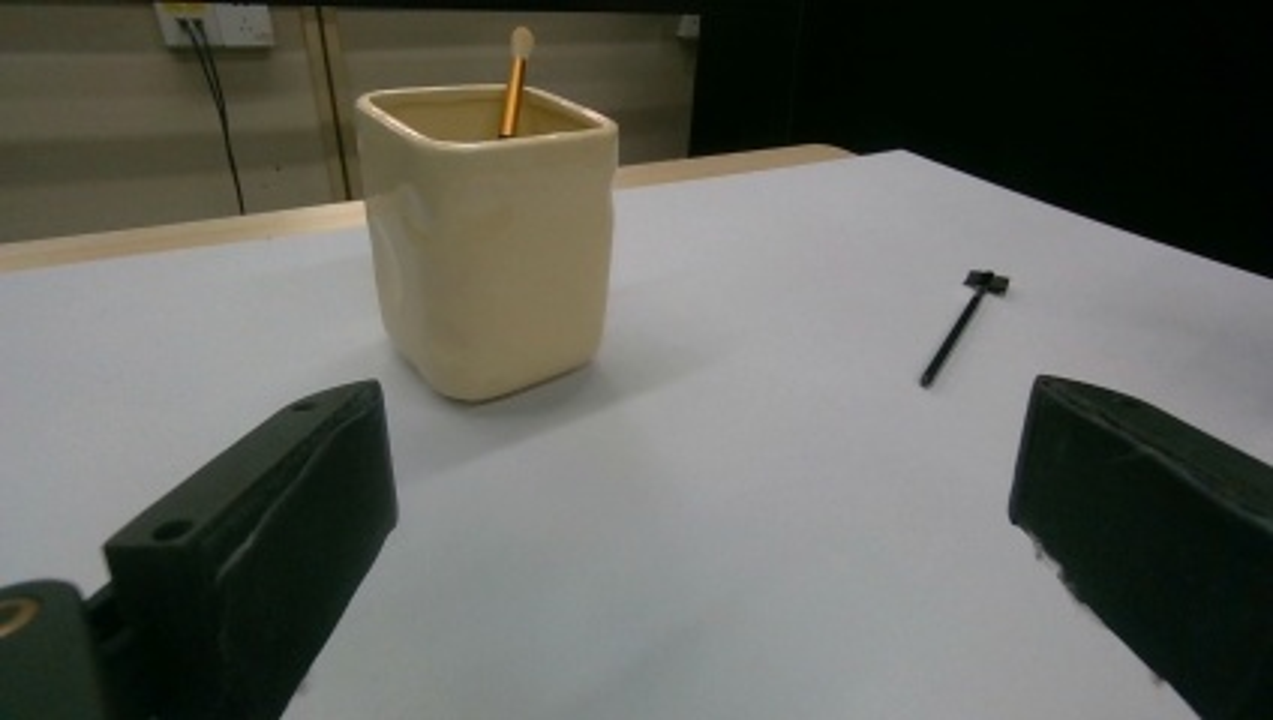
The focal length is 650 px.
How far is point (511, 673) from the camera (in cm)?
18.1
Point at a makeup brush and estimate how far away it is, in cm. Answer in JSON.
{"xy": [523, 37], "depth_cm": 28.3}
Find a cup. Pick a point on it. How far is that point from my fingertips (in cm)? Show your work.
Where the fingertips would meet: pixel (693, 402), depth: about 11.4 cm
Cup: pixel (487, 208), depth: about 22.4 cm
Forward = object depth - fingertip depth = 22.4 - 11.4 = 11.0 cm
Right of the fingertips: about -6.1 cm
Down from the fingertips: about -5.9 cm
Distance = sqrt(forward^2 + right^2 + down^2) = sqrt(11.0^2 + (-6.1)^2 + (-5.9)^2) = 13.9 cm
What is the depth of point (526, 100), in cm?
28.9
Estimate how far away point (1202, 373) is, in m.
0.354
